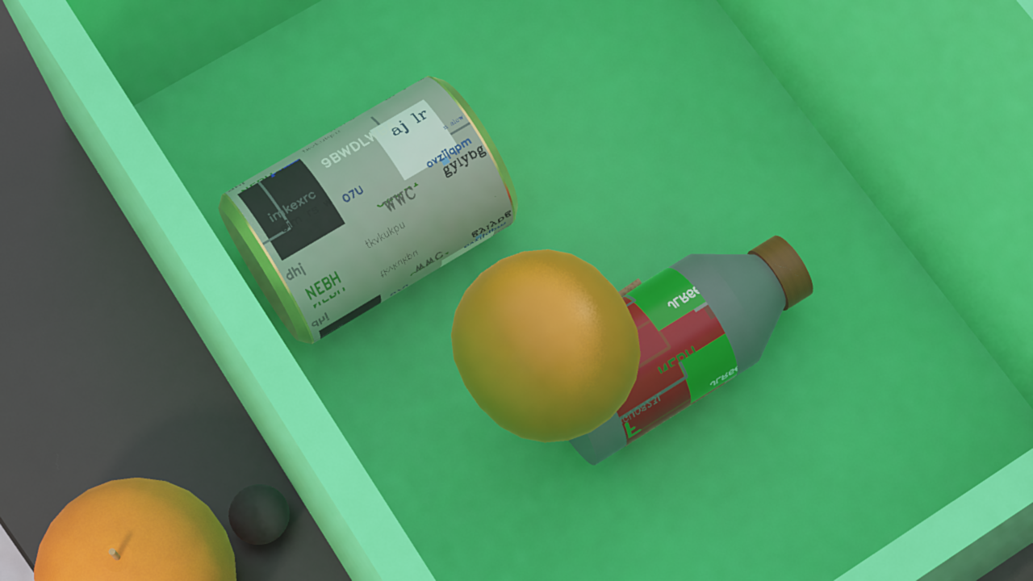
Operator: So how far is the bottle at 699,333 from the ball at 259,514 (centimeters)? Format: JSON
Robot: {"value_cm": 19.7}
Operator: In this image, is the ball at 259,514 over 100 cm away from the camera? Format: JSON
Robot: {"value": false}
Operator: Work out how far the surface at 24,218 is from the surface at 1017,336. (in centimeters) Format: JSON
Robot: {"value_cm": 44.1}
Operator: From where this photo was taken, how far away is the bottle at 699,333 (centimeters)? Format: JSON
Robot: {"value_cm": 78.5}
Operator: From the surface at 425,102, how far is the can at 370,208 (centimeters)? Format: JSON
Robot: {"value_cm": 5.3}
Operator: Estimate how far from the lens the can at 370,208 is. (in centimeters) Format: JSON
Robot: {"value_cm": 78.5}
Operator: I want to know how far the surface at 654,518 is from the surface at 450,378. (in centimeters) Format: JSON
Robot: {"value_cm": 10.7}
